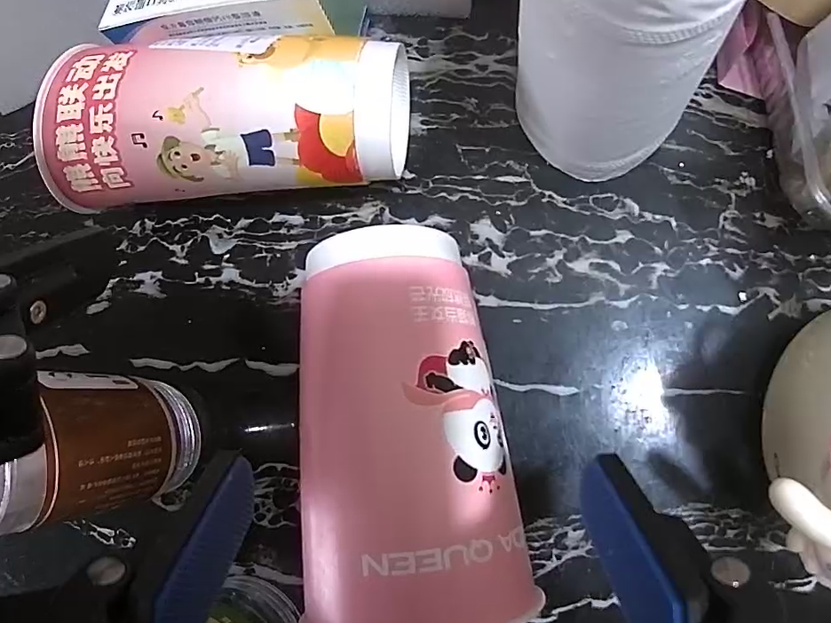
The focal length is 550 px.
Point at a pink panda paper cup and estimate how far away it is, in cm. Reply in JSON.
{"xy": [411, 522], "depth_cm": 15.4}
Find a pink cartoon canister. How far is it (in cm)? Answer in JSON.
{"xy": [209, 114], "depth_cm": 19.7}
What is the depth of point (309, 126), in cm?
19.8
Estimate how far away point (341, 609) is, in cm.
14.9
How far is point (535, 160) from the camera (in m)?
0.244
